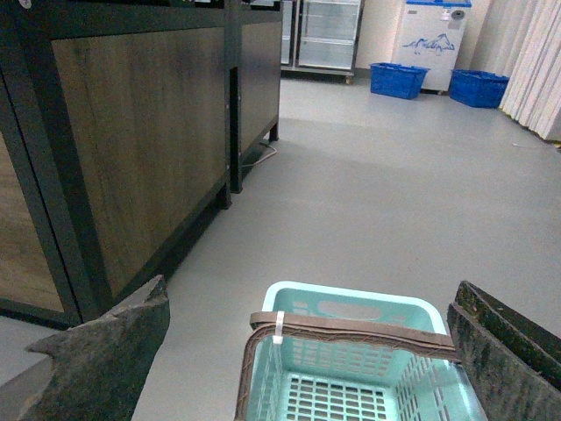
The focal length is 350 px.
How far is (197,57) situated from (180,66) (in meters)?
0.091

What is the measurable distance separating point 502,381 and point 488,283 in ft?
3.352

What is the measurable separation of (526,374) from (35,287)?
2.407ft

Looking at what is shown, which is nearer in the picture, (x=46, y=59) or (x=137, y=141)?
(x=46, y=59)

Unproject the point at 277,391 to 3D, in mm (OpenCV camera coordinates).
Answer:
(-4, 306, 605)

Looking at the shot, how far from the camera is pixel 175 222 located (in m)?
0.848

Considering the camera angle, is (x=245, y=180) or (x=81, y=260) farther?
(x=245, y=180)

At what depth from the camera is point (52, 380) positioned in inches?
2.37

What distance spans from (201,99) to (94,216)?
0.439 metres

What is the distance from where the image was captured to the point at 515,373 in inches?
2.91

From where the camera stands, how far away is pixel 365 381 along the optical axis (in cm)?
66.3

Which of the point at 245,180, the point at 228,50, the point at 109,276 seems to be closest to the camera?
the point at 109,276

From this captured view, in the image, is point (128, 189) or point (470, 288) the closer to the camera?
point (470, 288)

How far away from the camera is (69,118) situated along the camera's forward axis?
1.553 feet

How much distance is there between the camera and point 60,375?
0.062 meters

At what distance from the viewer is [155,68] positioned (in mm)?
659

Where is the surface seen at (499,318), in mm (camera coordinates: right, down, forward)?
(51, 24, 81)

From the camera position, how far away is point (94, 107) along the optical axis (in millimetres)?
517

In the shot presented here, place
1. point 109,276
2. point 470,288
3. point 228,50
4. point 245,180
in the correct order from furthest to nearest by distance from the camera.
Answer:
1. point 245,180
2. point 228,50
3. point 109,276
4. point 470,288

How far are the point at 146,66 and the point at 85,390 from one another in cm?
67.1

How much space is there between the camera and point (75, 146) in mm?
493

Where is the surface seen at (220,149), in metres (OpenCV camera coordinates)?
(-0.178, -0.197, 1.050)

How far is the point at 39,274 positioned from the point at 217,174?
1.847 ft
